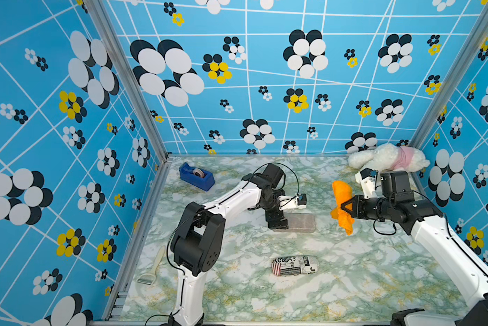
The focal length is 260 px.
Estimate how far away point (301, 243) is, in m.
0.945
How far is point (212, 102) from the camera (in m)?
1.053
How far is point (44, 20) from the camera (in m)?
0.617
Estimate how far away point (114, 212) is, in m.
0.901
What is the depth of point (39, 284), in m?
0.619
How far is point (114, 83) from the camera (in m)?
0.896
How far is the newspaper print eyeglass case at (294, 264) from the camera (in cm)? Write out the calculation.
Actual size ≈ 15.5 cm
Edges: (271, 267), (317, 262)
Size in the image = √((317 − 271)² + (267 − 262)²) = 46 px
Distance from the camera = focal length × actual size / size in the image = 260 × 15.5 / 46 = 87.6 cm
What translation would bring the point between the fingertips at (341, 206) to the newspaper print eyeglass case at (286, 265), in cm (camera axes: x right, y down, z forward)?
-17.3, 20.2, 4.2
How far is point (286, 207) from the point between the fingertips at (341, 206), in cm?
17.5
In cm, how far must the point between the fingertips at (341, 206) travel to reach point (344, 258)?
21.7
